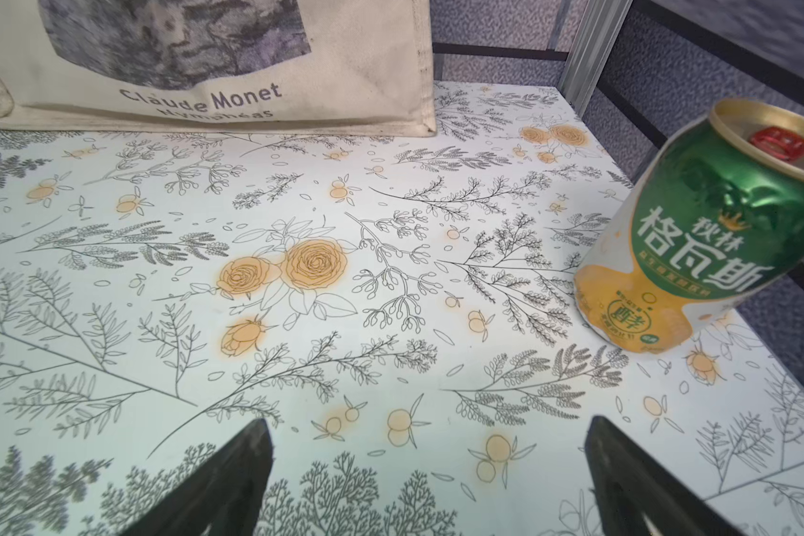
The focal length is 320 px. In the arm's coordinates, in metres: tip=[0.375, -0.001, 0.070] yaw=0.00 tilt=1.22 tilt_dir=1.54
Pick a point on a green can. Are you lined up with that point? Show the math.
Green can: pixel (752, 186)
Spot straight below the gripper: (413, 478)
Gap right in the picture: about 0.109 m
Gap up in the picture: about 0.064 m
Picture right, in the arm's axes = (cos(yaw), sin(yaw)) = (cos(0.00), sin(0.00)) = (1.000, 0.000)
Picture up, in the arm's axes = (-sin(yaw), cos(yaw)) = (0.000, 1.000)
Move = gap right * picture right + gap up * picture up = 0.109 * (1.000, 0.000) + 0.064 * (0.000, 1.000) = (0.109, 0.064) m
New position = tip + move = (0.375, -0.001) + (0.109, 0.064) = (0.484, 0.063) m
Length of the move = sqrt(0.109^2 + 0.064^2) = 0.126 m
Lined up (within 0.02 m)? 0.126 >= 0.02, so no
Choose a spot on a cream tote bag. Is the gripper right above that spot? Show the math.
Cream tote bag: pixel (157, 47)
Spot straight below the gripper: (413, 478)
Gap right in the picture: about -0.172 m
Gap up in the picture: about 0.192 m
Picture right, in the arm's axes = (cos(yaw), sin(yaw)) = (cos(0.00), sin(0.00)) = (1.000, 0.000)
Picture up, in the arm's axes = (-sin(yaw), cos(yaw)) = (0.000, 1.000)
Move = gap right * picture right + gap up * picture up = -0.172 * (1.000, 0.000) + 0.192 * (0.000, 1.000) = (-0.172, 0.192) m
New position = tip + move = (0.375, -0.001) + (-0.172, 0.192) = (0.203, 0.191) m
Length of the move = sqrt((-0.172)^2 + 0.192^2) = 0.258 m
Lined up (within 0.02 m)? 0.258 >= 0.02, so no
